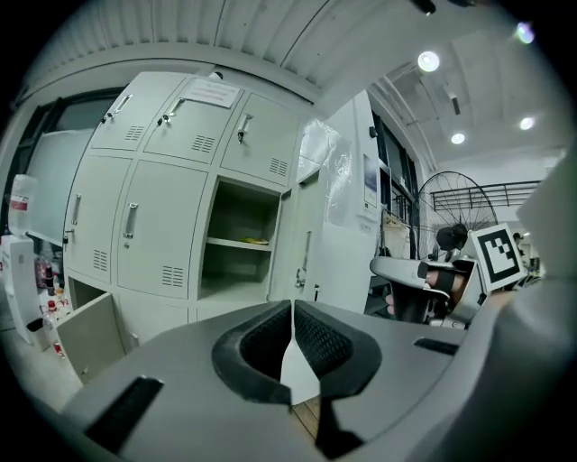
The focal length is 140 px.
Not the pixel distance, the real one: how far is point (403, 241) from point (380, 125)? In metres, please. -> about 2.926 metres
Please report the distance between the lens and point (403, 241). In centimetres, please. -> about 156.4 centimetres
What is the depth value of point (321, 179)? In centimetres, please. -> about 32.5 centimetres
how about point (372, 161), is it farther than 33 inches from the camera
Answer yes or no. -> yes
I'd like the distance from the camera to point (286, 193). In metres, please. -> about 0.508 metres
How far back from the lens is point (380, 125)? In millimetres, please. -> about 2439 millimetres
